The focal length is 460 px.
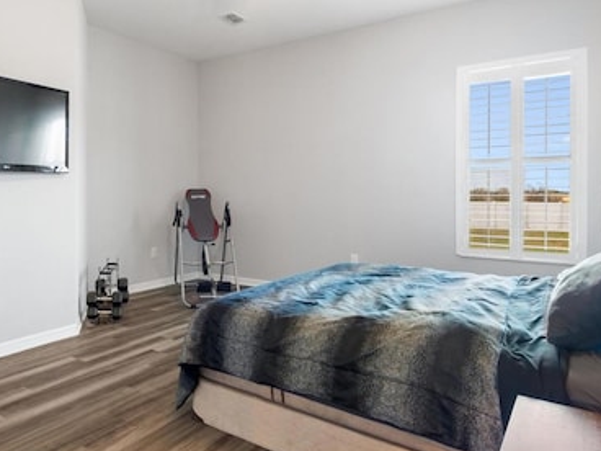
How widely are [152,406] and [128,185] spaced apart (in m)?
3.16

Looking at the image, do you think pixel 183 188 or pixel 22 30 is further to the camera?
pixel 183 188

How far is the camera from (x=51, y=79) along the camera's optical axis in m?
3.40

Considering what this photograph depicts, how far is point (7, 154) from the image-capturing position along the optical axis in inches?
118

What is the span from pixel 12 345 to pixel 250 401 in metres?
2.09

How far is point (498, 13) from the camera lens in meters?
4.40

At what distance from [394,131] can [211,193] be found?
2477 millimetres

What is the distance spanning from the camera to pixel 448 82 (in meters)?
4.63

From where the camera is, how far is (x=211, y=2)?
4.09m

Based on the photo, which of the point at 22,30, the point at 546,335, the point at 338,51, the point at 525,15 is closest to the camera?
the point at 546,335

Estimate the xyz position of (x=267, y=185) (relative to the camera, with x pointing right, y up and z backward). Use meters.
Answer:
(-0.44, 0.50, -5.68)

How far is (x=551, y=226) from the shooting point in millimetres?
4396

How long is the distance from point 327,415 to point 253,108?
13.9 feet

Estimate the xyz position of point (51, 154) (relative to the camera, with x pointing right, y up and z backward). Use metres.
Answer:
(-1.97, 0.56, -3.36)

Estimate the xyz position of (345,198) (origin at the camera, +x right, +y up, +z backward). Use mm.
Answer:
(449, 310, -5200)

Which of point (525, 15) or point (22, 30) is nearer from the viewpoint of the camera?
point (22, 30)

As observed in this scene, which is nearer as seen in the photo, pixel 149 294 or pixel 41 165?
pixel 41 165

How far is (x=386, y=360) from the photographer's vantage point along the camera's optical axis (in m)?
2.03

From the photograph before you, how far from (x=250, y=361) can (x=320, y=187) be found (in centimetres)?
327

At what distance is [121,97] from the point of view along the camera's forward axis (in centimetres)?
496

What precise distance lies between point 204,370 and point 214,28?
12.3ft

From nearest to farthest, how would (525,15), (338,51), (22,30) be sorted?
(22,30) < (525,15) < (338,51)

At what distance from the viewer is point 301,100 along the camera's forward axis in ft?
17.6
